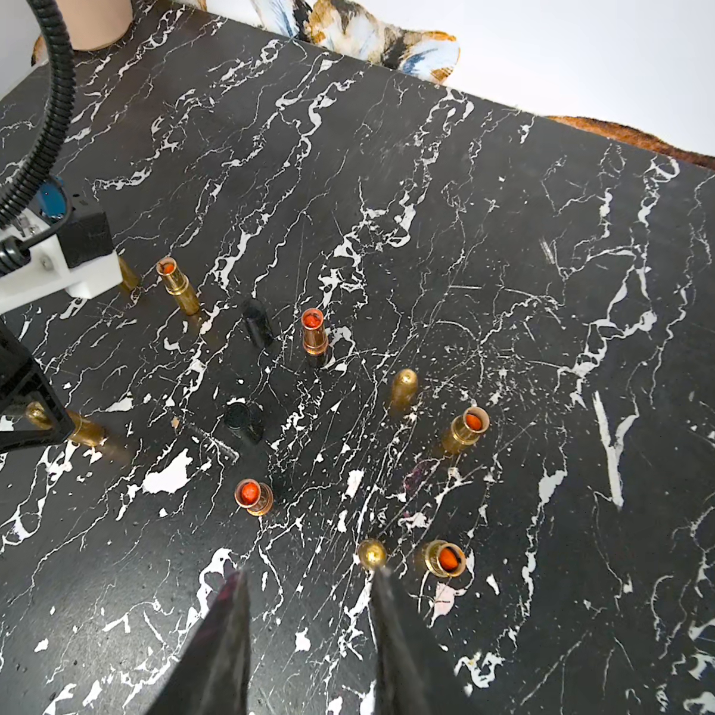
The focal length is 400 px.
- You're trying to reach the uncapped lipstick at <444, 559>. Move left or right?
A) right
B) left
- A)
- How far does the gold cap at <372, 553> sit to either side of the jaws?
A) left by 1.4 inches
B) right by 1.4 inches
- B)
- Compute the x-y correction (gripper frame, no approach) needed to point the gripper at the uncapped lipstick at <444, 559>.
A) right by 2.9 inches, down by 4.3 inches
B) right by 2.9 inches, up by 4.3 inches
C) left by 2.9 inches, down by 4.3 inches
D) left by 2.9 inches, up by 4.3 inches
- A)
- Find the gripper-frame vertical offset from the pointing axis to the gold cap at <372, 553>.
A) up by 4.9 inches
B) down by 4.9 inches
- B)
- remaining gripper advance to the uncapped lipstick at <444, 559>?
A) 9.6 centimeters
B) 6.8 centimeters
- A)
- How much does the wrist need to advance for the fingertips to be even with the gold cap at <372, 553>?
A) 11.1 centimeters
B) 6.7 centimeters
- A)
